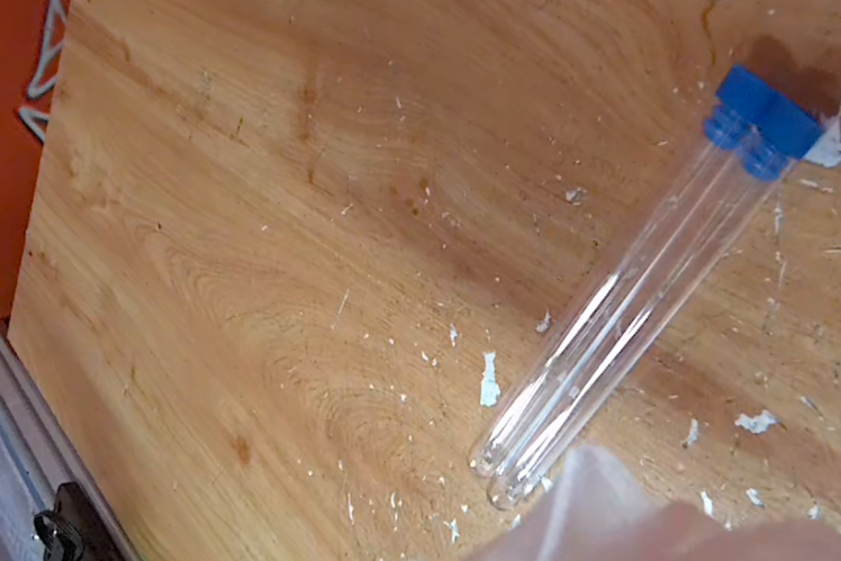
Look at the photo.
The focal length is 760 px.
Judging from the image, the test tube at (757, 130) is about 164 mm long.
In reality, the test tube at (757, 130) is 29 mm wide.
